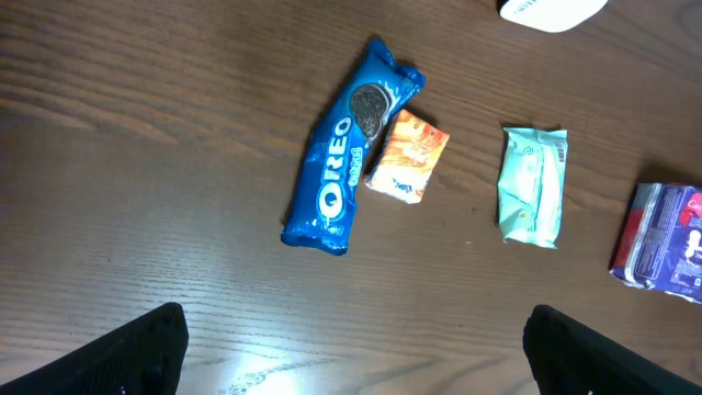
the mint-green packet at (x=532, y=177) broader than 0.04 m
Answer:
Yep
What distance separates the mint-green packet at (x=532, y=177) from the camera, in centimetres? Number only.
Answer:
35.9
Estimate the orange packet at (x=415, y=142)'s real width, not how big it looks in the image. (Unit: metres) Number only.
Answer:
0.049
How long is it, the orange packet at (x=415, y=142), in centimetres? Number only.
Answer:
7.1
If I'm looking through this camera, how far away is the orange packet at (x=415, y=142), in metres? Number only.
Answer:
0.314
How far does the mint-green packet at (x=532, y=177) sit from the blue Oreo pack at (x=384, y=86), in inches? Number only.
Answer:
7.1
